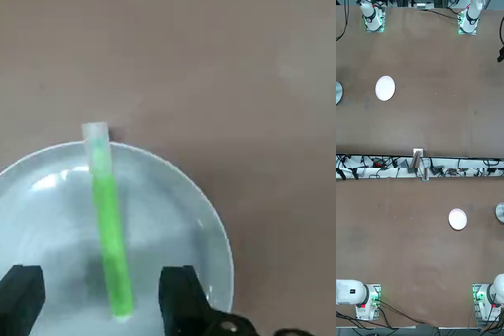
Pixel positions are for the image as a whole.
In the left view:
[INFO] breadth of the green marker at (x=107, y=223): 0.7 in
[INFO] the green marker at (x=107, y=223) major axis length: 5.4 in
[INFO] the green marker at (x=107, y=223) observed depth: 8.2 in
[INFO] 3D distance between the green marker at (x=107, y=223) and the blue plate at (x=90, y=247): 0.9 in
